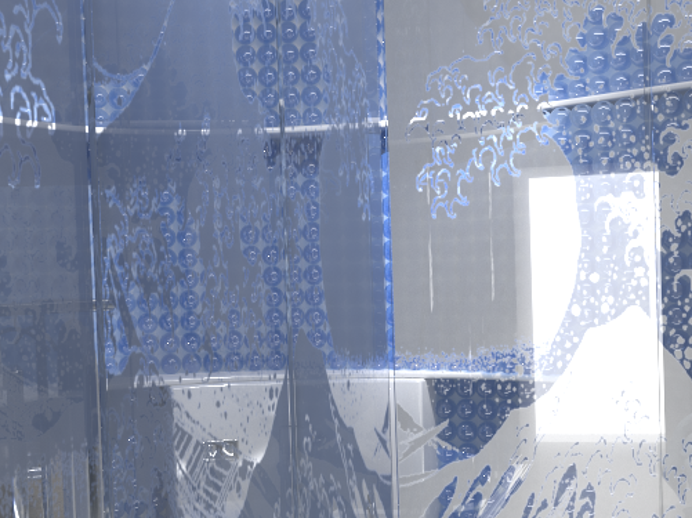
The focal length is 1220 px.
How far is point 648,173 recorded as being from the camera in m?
4.00

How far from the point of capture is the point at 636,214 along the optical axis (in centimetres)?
401

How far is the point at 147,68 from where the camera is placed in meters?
2.46

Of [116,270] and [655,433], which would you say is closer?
[116,270]

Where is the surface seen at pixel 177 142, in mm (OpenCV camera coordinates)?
(-358, -246, 2601)

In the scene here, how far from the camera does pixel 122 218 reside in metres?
2.32

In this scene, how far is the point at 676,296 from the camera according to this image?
4.00 metres

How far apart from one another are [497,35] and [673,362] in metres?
1.22

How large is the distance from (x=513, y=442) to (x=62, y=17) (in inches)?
96.2

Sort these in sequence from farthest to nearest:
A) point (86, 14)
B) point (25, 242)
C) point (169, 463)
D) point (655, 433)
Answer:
point (655, 433)
point (169, 463)
point (86, 14)
point (25, 242)

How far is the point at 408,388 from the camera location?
4.21 metres

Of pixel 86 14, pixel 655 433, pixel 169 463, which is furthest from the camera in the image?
pixel 655 433

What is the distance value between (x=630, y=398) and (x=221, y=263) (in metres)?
1.76

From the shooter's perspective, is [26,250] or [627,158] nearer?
[26,250]

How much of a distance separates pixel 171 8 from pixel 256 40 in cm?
54

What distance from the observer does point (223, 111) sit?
2871mm

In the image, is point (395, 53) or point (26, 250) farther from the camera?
point (395, 53)

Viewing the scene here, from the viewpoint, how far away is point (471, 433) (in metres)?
4.15

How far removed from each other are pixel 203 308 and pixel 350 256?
1.19 meters

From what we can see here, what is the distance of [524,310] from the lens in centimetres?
411

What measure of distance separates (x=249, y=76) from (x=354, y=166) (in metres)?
0.92

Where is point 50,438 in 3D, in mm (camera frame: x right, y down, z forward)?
(-505, 307, 2069)

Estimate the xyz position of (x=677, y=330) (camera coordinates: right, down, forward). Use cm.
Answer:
(107, 23, 400)
